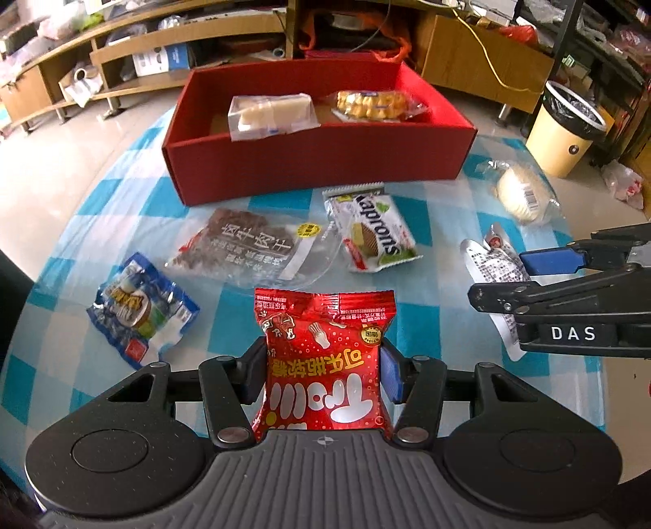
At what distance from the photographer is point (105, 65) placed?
2.214 feet

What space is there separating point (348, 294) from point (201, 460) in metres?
0.12

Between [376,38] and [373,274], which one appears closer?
[373,274]

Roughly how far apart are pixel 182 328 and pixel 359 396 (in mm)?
129

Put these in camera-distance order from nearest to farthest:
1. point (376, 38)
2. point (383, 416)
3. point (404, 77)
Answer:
point (383, 416) → point (404, 77) → point (376, 38)

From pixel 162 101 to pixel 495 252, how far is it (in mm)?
1195

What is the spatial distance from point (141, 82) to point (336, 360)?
45.48 inches

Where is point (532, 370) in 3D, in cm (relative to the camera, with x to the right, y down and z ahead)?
(16.8, 7.7, 19.7)

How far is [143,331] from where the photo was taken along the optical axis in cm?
18.4

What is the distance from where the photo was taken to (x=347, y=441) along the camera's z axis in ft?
0.20

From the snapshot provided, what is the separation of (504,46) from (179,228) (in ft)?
3.20

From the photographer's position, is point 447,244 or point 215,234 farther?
point 447,244

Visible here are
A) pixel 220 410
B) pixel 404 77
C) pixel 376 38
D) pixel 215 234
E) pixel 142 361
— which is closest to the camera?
pixel 220 410

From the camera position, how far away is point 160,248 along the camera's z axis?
0.23 metres

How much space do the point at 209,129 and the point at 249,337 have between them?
270 millimetres

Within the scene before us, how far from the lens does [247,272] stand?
206 millimetres

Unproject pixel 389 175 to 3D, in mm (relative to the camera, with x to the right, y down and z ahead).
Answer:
(62, -97, 280)

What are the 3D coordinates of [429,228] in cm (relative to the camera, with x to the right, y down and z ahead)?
(9.5, -4.4, 26.4)

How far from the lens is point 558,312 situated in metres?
0.10

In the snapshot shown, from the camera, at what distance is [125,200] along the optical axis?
0.26m

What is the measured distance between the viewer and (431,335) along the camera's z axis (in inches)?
8.39

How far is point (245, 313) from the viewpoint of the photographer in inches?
8.28

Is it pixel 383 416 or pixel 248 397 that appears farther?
pixel 383 416
